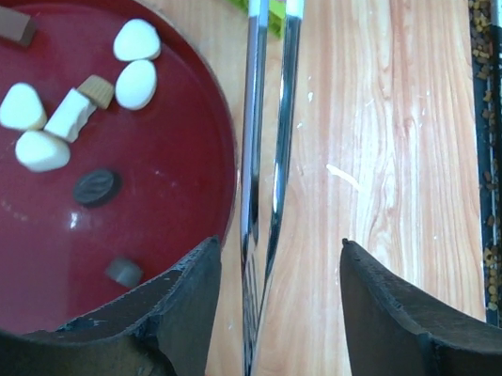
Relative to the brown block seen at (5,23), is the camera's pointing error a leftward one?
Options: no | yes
no
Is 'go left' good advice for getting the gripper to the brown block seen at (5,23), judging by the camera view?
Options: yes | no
yes
